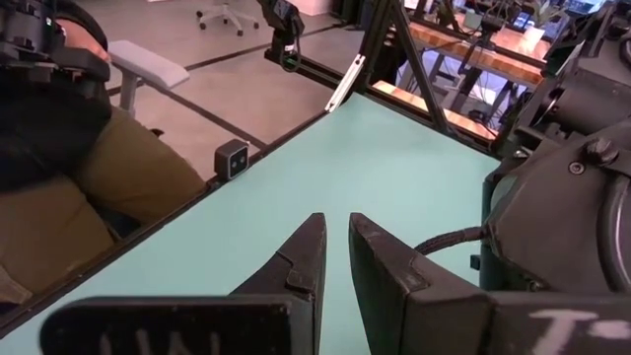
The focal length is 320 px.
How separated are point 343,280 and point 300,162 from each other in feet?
0.86

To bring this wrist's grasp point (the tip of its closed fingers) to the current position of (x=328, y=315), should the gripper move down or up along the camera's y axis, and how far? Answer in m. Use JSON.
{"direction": "down", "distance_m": 0.144}

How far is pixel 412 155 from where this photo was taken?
720 millimetres

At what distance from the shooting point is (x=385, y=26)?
2.367 ft

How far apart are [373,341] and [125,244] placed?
398 millimetres

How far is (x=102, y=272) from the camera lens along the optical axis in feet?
1.16

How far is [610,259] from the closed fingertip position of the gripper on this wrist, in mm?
112

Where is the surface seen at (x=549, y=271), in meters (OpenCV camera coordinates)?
(0.101, 0.041, 0.136)

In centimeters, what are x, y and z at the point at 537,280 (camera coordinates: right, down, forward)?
(9.7, 4.6, 13.8)

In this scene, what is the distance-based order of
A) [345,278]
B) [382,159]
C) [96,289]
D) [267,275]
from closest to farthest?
[267,275] → [96,289] → [345,278] → [382,159]

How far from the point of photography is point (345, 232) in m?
0.48

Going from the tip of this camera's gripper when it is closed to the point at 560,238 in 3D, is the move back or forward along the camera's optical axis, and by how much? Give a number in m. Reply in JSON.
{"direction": "forward", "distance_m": 0.028}

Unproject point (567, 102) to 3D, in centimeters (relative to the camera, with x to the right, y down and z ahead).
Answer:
(16.4, -4.7, 20.5)

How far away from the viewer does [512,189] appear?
0.491ft

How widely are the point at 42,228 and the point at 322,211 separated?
371mm

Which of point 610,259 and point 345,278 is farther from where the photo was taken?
point 345,278

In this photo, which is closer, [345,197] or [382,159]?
[345,197]

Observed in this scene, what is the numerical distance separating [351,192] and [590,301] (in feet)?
1.74

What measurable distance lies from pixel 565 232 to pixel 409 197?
45.8 cm

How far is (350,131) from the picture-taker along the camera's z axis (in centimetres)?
75.0

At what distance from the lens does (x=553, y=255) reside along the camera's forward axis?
0.448ft

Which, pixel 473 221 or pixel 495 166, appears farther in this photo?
pixel 495 166

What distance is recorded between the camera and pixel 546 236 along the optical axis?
13.9cm

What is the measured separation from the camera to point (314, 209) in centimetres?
51.0

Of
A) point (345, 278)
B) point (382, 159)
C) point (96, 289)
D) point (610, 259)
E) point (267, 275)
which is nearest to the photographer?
point (267, 275)

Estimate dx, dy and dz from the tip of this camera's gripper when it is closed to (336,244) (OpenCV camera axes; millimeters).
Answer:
(21, 80, 352)

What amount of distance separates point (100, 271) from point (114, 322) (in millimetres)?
400
